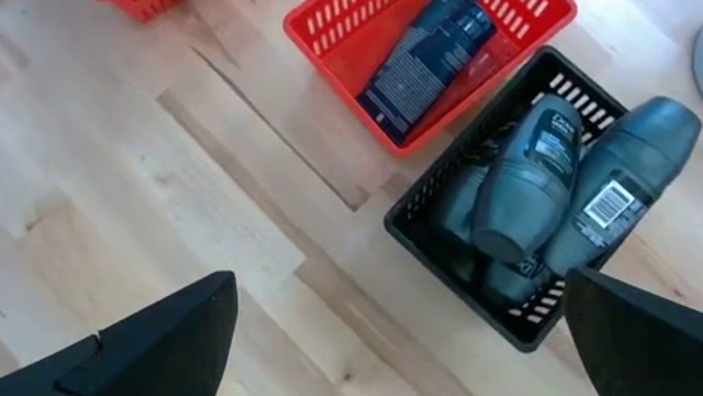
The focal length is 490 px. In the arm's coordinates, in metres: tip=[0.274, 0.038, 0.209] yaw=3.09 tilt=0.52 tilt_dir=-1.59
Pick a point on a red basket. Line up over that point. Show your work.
Red basket: pixel (346, 26)
Where the gripper would land: (387, 295)
Gap right in the image ≈ -0.027 m
Gap up in the image ≈ 0.182 m
Image right, in the arm's axes = (cos(yaw), sin(yaw)) = (cos(3.09), sin(3.09)) = (-0.999, 0.052)
Image up, in the arm's axes = (-sin(yaw), cos(yaw)) = (-0.052, -0.999)
Move = gap right × image right + gap up × image up = -0.027 × (-0.999, 0.052) + 0.182 × (-0.052, -0.999) = (0.018, -0.183) m
Goal = tip + move = (0.274, 0.038) + (0.018, -0.183) = (0.292, -0.145) m
Length of the move = √(0.018² + (-0.183)²) = 0.184 m
Lined up before the move (within 0.02 m)? 0.184 ≥ 0.02, so no
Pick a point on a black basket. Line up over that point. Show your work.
Black basket: pixel (524, 322)
Where the gripper would land: (387, 295)
Gap right in the image ≈ 0.082 m
Gap up in the image ≈ -0.016 m
Image right, in the arm's axes = (cos(yaw), sin(yaw)) = (cos(3.09), sin(3.09)) = (-0.999, 0.052)
Image up, in the arm's axes = (-sin(yaw), cos(yaw)) = (-0.052, -0.999)
Move = gap right × image right + gap up × image up = 0.082 × (-0.999, 0.052) + (-0.016) × (-0.052, -0.999) = (-0.081, 0.020) m
Goal = tip + move = (0.274, 0.038) + (-0.081, 0.020) = (0.193, 0.058) m
Length of the move = √((-0.081)² + 0.020²) = 0.083 m
Lined up before the move (within 0.02 m)? 0.083 ≥ 0.02, so no
